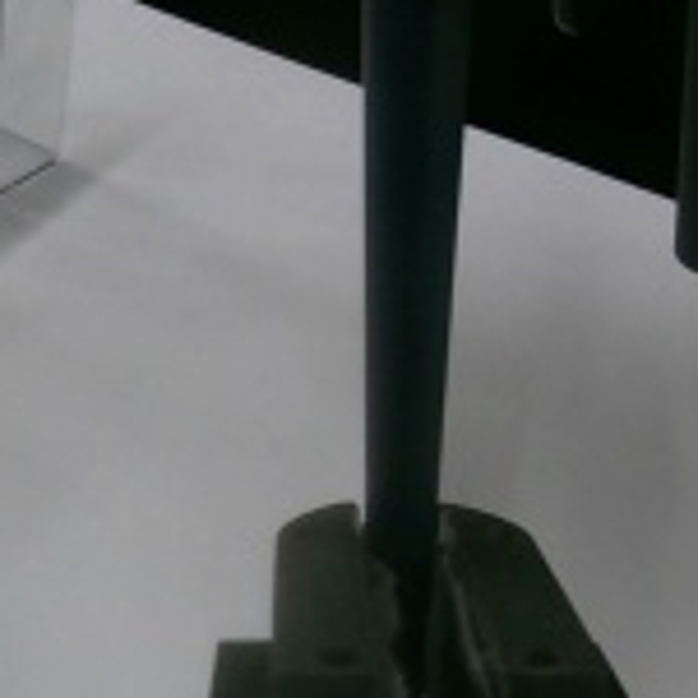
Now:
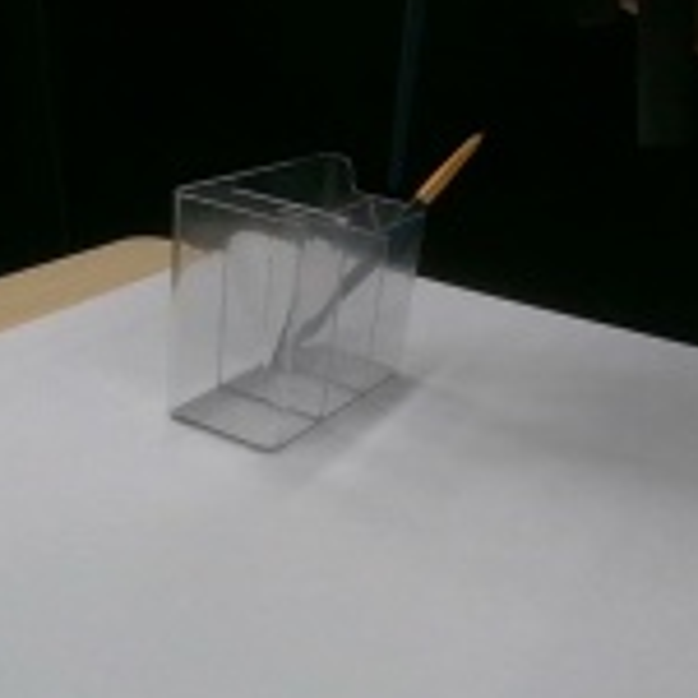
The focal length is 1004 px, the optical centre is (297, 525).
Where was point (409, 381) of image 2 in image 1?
[75, 174]
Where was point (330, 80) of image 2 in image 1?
out of view
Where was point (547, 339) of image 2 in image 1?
[302, 110]
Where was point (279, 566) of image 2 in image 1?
out of view
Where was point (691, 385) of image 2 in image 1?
[491, 196]
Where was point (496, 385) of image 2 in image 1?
[218, 185]
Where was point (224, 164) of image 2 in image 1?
out of view
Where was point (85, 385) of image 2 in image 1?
out of view
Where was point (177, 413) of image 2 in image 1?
out of view
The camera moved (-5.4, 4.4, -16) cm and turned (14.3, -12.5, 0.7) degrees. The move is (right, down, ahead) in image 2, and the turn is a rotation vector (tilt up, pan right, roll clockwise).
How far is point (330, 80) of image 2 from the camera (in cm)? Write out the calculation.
In image 1: out of view, so can't triangulate
Depth by eye ~ 111.6 cm
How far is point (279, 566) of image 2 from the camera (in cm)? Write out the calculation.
In image 1: out of view, so can't triangulate
Depth by eye ~ 35.9 cm
